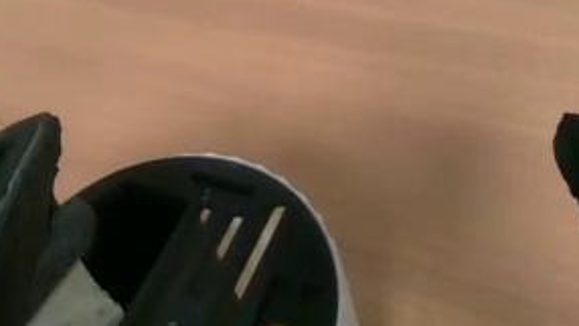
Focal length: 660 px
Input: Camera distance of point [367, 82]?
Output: 591 mm.
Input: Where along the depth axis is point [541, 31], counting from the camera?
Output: 576 mm.
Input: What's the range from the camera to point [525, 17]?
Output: 592 mm.
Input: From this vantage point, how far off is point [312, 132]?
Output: 568 mm.
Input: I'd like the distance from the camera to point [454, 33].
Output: 595 mm.
